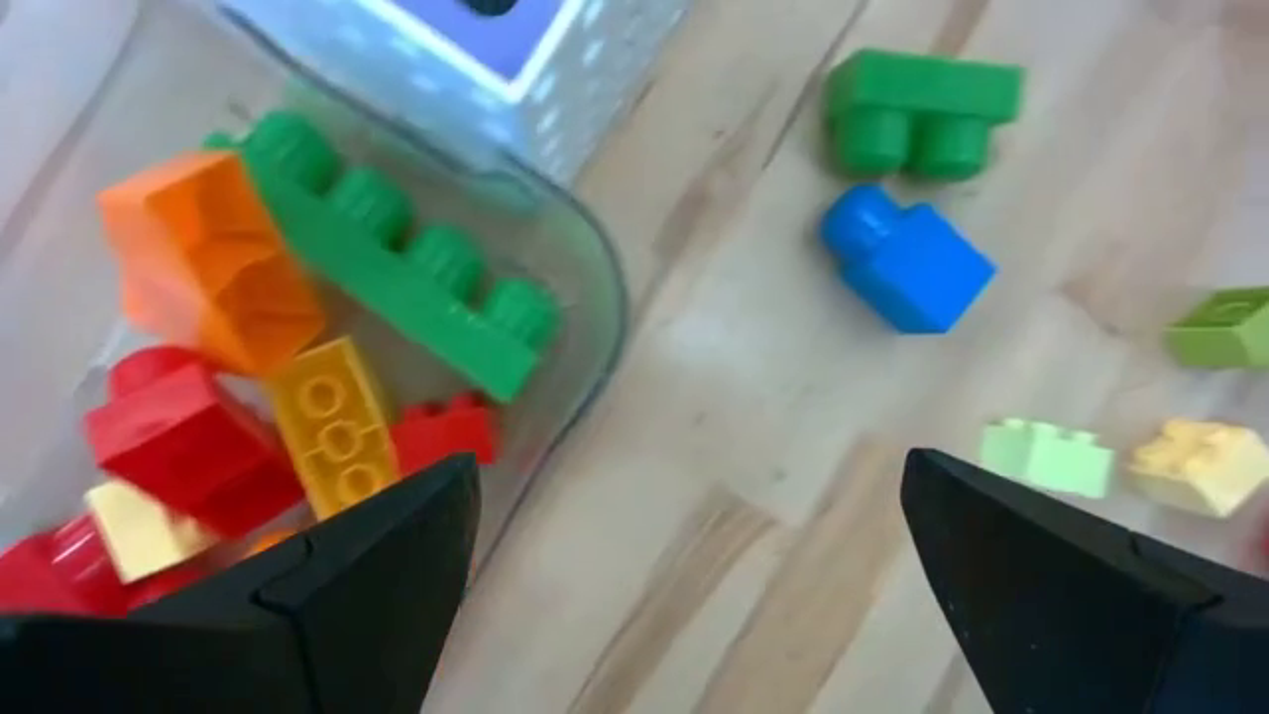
**The yellow brick @ column 1200, row 469 stays put; if you carried the blue brick @ column 919, row 274 there, would you move it right or left across the image?**
Right.

**Someone wants to drag the green brick @ column 1218, row 338 to the blue brick @ column 919, row 274. Do they drag it right or left in the picture?**
Left.

**Is the blue brick @ column 919, row 274 more than 2 cm wide?**
Yes.

